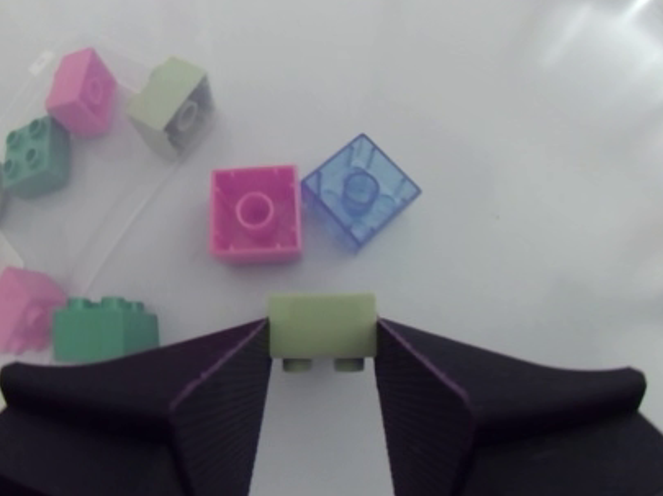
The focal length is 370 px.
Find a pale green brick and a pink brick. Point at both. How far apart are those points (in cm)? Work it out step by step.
Pale green brick: at (323, 316), depth ≈ 10.0 cm
Pink brick: at (254, 213), depth ≈ 13.1 cm
Offset in the image plane ≈ 3.8 cm
Depth offset = 13.1 - 10.0 = 3.1 cm
Distance = sqrt(offset in the image plane^2 + depth offset^2) = sqrt(3.8^2 + 3.1^2) = 4.9 cm
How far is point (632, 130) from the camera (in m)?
0.172
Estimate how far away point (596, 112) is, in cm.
17.3
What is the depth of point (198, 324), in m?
0.137
